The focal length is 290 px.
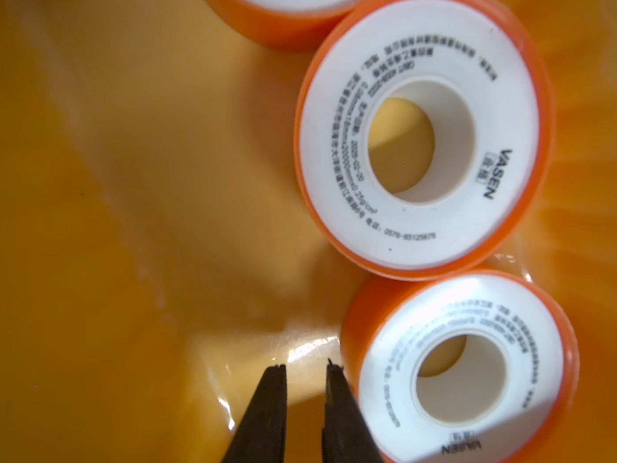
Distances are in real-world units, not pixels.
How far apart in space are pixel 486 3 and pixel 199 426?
0.143 m

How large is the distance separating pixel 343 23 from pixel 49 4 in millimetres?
88

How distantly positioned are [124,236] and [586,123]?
0.142m

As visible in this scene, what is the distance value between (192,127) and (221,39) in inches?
1.06

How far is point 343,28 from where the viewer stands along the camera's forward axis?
0.233ft

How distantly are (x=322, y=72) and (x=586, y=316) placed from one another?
0.375 feet

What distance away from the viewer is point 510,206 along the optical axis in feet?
0.279

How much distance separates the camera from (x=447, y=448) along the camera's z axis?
0.324ft

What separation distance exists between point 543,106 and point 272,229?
85mm

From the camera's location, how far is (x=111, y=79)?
0.289 ft

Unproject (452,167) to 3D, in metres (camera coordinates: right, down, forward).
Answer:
(0.043, -0.018, 0.090)

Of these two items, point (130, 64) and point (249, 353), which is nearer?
point (130, 64)

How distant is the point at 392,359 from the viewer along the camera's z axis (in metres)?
0.091

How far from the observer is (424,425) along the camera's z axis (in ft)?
0.317

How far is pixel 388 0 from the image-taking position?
7.0 cm

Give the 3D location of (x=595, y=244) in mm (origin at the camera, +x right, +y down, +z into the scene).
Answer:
(88, 4, 94)

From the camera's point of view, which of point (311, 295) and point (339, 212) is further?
point (311, 295)

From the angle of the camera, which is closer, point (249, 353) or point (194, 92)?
point (194, 92)

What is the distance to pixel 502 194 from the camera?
0.084 metres

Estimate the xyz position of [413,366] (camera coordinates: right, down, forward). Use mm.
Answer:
(32, 38, 92)

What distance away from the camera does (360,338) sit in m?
0.094
